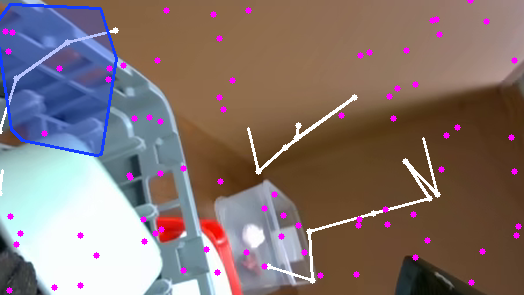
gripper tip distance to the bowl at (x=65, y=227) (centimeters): 9
